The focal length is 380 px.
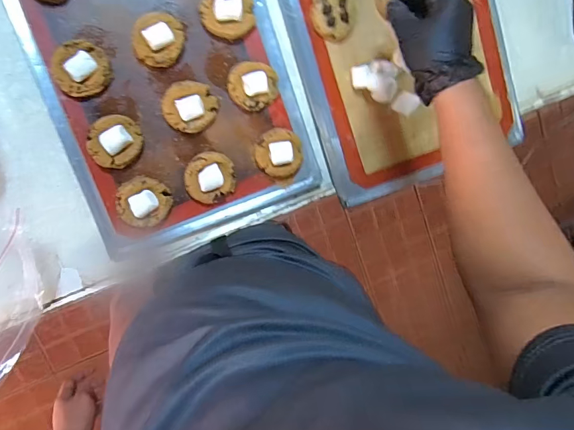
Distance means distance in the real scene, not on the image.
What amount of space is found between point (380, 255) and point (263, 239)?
1.198 m

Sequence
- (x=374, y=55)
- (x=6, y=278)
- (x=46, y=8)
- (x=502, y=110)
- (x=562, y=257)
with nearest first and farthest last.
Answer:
(x=562, y=257), (x=46, y=8), (x=6, y=278), (x=374, y=55), (x=502, y=110)

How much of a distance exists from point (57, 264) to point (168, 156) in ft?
0.717

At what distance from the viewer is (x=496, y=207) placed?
408mm

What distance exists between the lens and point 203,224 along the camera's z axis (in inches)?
21.76

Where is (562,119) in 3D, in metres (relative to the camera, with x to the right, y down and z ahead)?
(1.160, -0.420, 1.760)

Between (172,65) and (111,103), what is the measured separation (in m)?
0.100

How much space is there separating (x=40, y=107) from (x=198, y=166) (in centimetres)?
23.0

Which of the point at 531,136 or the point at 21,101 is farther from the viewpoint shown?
the point at 531,136

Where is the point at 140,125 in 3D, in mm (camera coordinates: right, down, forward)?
(-208, -126, 500)

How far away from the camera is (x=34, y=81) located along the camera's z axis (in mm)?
456

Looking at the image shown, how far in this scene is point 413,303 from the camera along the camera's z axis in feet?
5.526

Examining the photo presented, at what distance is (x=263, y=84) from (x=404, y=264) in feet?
4.329

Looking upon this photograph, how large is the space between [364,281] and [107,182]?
130.5 centimetres

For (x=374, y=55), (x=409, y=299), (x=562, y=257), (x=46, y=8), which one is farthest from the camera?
(x=409, y=299)

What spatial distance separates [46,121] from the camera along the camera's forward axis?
18.44 inches

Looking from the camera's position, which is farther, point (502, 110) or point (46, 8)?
point (502, 110)

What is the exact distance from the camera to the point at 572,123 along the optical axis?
1772 mm

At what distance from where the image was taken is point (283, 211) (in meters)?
0.594

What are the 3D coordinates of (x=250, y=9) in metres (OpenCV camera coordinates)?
(-0.052, -0.288, 0.502)

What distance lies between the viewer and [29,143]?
46.7 cm

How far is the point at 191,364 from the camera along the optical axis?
294mm

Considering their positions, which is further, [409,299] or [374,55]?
[409,299]
